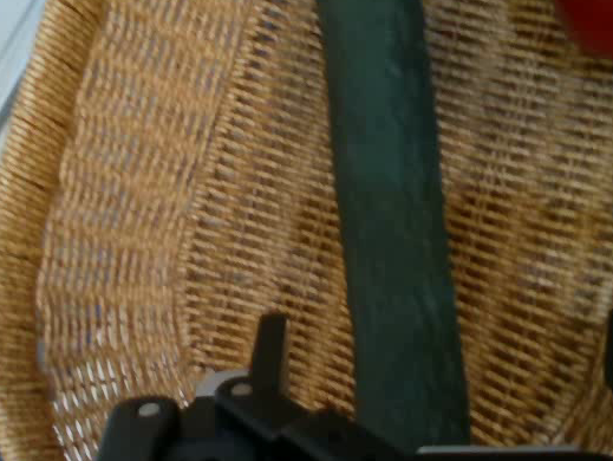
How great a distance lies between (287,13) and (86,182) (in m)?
0.11

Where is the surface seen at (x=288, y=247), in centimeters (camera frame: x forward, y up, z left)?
(28.7, -0.7, 0.7)

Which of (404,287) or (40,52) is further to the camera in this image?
(40,52)

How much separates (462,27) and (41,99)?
6.21 inches

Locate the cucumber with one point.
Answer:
(386,199)

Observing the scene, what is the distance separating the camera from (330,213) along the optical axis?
283 mm

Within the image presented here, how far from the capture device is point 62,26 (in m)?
0.26

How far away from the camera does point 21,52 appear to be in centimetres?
38.6

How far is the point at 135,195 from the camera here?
0.965 feet

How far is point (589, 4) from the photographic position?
8.50 inches

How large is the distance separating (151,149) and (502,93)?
141mm

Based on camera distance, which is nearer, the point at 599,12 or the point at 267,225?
the point at 599,12

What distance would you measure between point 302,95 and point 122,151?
0.08m

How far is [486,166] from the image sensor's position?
261 mm

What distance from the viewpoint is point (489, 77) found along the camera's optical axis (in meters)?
0.26

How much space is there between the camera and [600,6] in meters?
0.21

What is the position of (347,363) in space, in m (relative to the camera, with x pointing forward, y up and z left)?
(0.275, -0.051, -0.016)

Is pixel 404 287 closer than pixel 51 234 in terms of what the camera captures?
Yes
